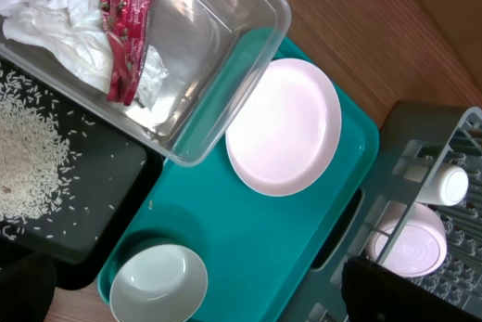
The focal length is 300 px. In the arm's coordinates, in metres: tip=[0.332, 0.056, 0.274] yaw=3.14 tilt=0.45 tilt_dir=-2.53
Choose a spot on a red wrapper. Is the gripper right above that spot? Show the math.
Red wrapper: pixel (126, 6)
Where the gripper would land: (111, 142)
Offset right in the picture ≈ 0.015 m
Offset up in the picture ≈ 0.136 m
Picture right, in the arm's axes = (cos(yaw), sin(yaw)) = (cos(3.14), sin(3.14)) = (-1.000, 0.002)
Picture up, in the arm's axes = (-sin(yaw), cos(yaw)) = (-0.002, -1.000)
Move = offset right × picture right + offset up × picture up = 0.015 × (-1.000, 0.002) + 0.136 × (-0.002, -1.000) = (-0.015, -0.136) m
New position = tip + move = (0.332, 0.056) + (-0.015, -0.136) = (0.317, -0.080) m
Distance to move = √((-0.015)² + (-0.136)²) = 0.137 m
Lined up (within 0.02 m)? 0.137 ≥ 0.02, so no
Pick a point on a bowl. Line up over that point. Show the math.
Bowl: pixel (158, 289)
Where the gripper would land: (111, 142)
Offset right in the picture ≈ 0.052 m
Offset up in the picture ≈ -0.204 m
Picture right, in the arm's axes = (cos(yaw), sin(yaw)) = (cos(3.14), sin(3.14)) = (-1.000, 0.002)
Picture up, in the arm's axes = (-sin(yaw), cos(yaw)) = (-0.002, -1.000)
Move = offset right × picture right + offset up × picture up = 0.052 × (-1.000, 0.002) + (-0.204) × (-0.002, -1.000) = (-0.052, 0.204) m
New position = tip + move = (0.332, 0.056) + (-0.052, 0.204) = (0.280, 0.260) m
Distance to move = √((-0.052)² + 0.204²) = 0.211 m
Lined up before moving (within 0.02 m)? 0.211 ≥ 0.02, so no
